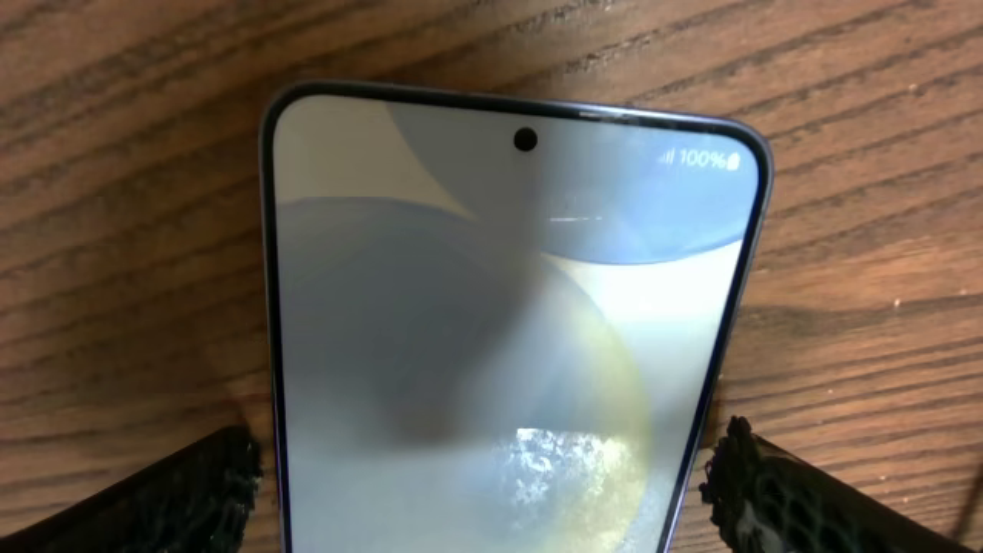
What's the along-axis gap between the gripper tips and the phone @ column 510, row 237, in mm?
9 mm

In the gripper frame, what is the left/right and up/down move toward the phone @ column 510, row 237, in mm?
right 4 mm, then up 41 mm

